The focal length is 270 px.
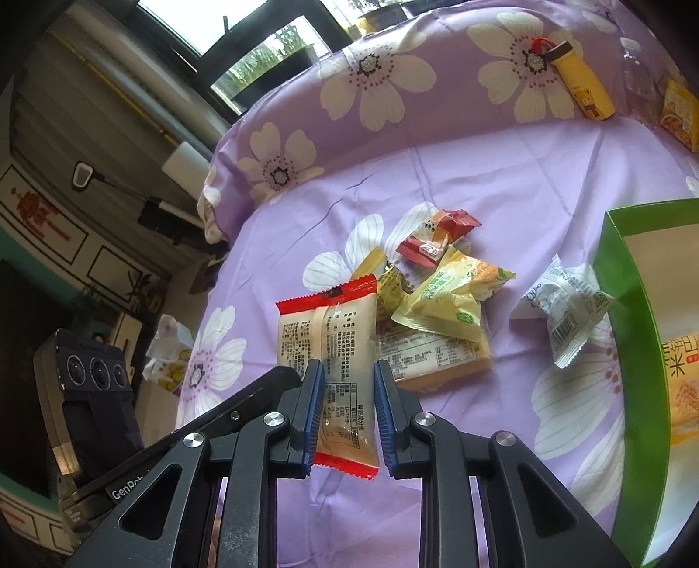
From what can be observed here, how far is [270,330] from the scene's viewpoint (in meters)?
0.351

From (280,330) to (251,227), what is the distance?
1.471 ft

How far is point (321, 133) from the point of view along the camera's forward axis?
1.530ft

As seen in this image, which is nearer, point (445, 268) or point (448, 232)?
point (445, 268)

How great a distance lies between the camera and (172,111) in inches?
31.98

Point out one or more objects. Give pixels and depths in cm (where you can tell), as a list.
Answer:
- orange packet [682,393]
- green box [638,341]
- white packet [564,302]: 14.2 cm

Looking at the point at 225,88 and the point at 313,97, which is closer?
the point at 313,97

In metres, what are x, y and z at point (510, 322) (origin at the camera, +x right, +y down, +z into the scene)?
(0.138, 0.020, 0.199)

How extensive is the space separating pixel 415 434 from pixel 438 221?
0.241 metres

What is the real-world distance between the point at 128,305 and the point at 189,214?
49.46 inches

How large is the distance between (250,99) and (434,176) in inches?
47.01

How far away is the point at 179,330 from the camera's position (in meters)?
0.808

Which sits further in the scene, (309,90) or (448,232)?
(309,90)

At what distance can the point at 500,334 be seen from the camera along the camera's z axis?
199 mm

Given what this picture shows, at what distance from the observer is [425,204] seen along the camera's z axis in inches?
12.27

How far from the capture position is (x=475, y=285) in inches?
7.78

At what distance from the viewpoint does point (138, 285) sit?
178.2cm

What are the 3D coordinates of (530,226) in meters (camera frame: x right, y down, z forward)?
(0.188, -0.075, 0.224)
